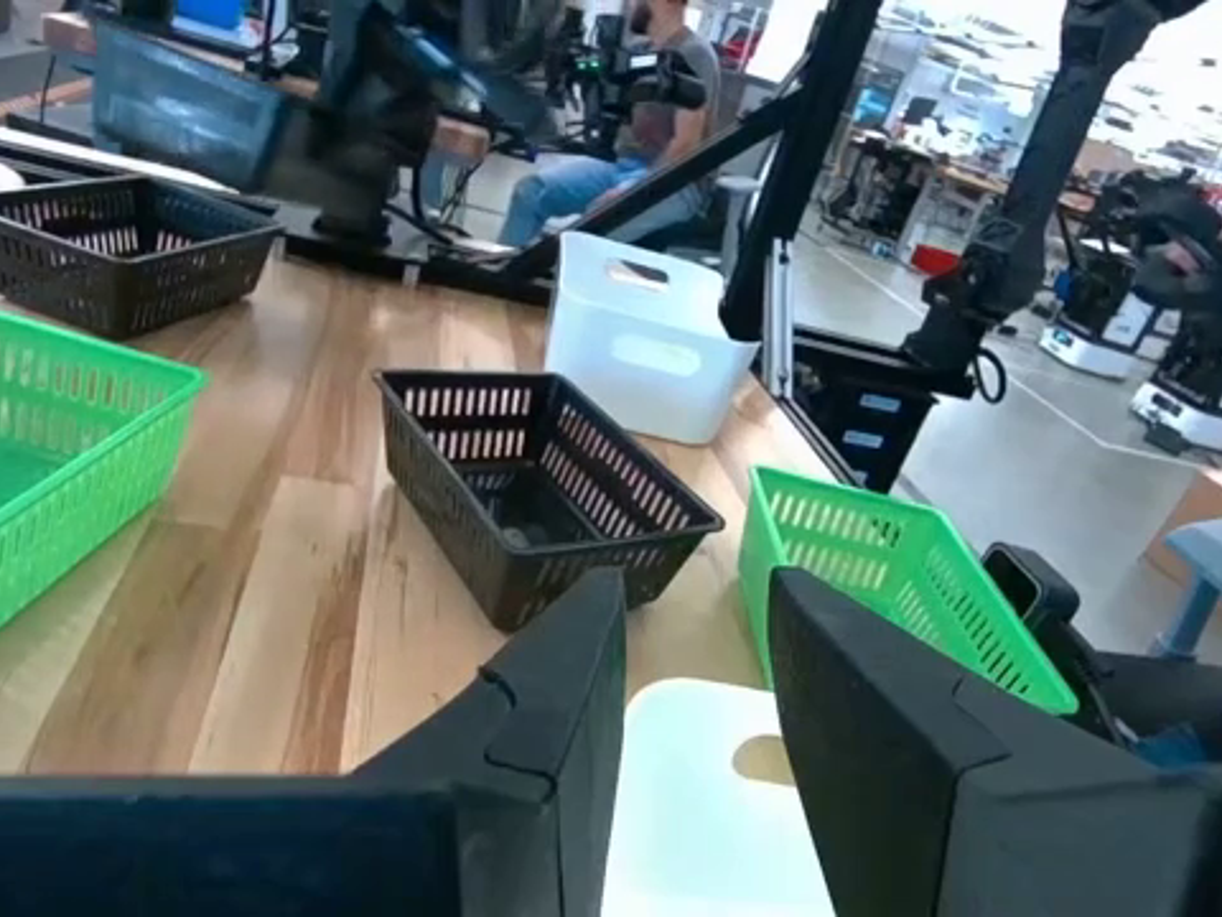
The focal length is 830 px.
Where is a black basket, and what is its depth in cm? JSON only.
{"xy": [543, 497], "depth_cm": 46.5}
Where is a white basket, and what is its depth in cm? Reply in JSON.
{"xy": [640, 345], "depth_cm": 54.9}
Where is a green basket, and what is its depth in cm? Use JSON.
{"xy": [1, 424], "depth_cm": 35.0}
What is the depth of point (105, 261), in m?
0.440
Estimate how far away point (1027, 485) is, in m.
2.974
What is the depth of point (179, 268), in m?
0.490
